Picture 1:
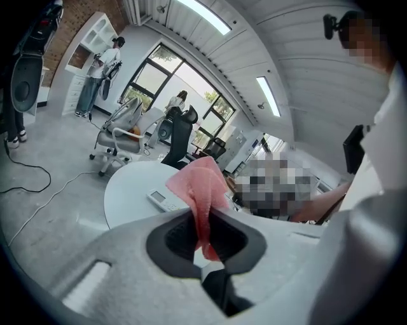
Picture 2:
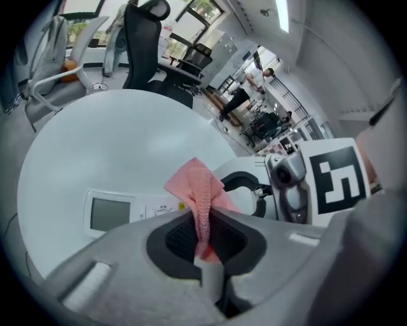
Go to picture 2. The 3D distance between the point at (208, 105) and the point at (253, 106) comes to 1.64 meters.
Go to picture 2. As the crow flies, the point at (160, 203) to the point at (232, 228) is 0.09 meters.
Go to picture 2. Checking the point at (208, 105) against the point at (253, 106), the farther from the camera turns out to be the point at (253, 106).
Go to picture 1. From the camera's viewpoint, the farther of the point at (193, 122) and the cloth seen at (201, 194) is the point at (193, 122).
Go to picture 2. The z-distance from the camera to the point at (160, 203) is 0.11 meters.
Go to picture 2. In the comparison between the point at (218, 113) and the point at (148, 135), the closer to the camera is the point at (148, 135).
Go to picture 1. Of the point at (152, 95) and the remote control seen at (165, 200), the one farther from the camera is the point at (152, 95).
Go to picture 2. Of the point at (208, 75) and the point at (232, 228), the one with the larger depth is the point at (208, 75).
